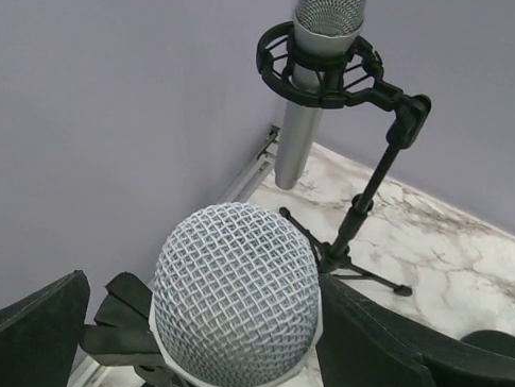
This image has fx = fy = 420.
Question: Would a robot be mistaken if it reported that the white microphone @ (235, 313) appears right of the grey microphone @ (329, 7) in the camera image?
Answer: Yes

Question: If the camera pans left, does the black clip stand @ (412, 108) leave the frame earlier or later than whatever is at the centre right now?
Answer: Earlier

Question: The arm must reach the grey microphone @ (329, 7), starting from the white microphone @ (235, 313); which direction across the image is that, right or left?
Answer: Right

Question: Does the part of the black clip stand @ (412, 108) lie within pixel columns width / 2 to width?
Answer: Yes

